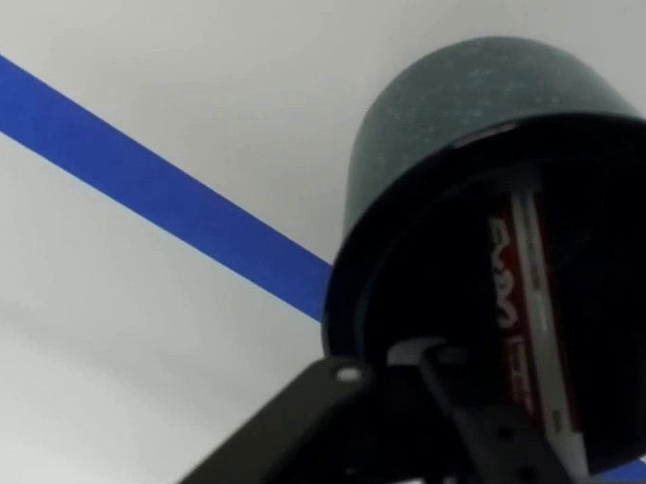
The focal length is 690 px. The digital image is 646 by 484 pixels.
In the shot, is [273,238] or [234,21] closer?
[234,21]

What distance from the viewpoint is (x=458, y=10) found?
0.205 m

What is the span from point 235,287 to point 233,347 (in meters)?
0.028

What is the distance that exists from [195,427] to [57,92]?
143 mm

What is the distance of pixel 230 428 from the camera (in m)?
0.294

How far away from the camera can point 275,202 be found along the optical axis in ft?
0.797

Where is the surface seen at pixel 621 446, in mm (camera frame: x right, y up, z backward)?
(73, -50, -161)

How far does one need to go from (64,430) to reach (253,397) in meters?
0.081

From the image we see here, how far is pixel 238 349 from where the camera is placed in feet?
0.897

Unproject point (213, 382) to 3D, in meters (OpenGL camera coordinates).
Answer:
(-0.043, -0.056, -0.282)

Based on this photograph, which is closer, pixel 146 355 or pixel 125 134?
pixel 125 134

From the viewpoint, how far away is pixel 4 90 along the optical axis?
231mm

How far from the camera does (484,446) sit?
0.092m

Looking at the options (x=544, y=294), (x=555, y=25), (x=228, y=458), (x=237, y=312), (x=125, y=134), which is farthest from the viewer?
(x=237, y=312)

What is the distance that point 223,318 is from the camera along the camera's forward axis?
0.876ft

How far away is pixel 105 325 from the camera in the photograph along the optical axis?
0.272 m

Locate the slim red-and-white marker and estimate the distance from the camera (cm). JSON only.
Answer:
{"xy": [533, 285], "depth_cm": 16.5}

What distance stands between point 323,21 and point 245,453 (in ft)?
0.484
